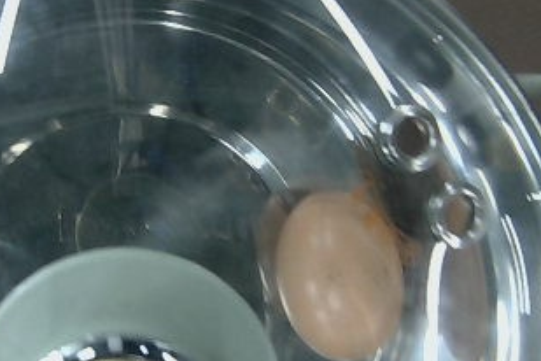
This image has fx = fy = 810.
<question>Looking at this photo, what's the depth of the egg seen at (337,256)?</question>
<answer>26.4 centimeters</answer>
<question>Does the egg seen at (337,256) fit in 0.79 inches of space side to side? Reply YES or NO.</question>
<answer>NO</answer>
